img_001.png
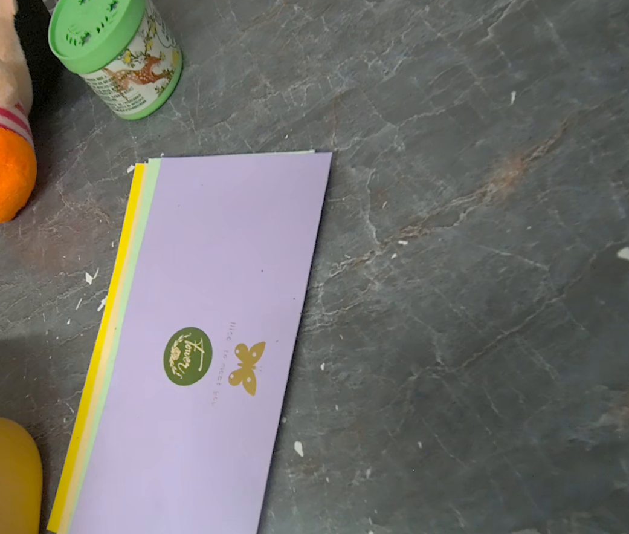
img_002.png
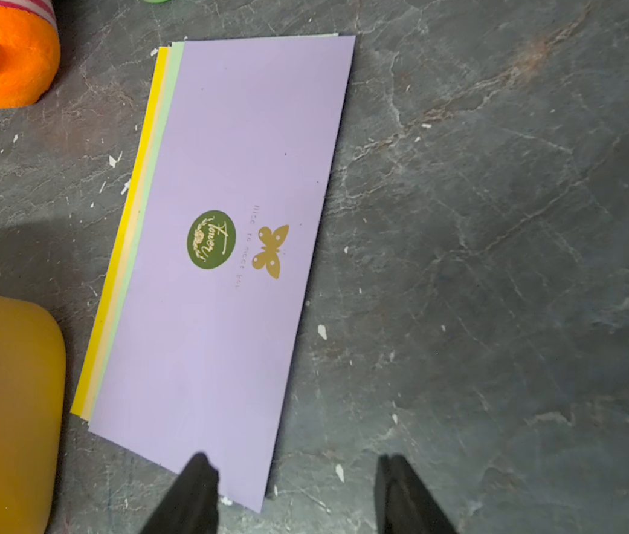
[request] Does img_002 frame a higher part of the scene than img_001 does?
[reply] No.
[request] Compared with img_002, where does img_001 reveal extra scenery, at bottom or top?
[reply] Top.
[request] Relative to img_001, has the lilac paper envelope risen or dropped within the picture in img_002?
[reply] Risen.
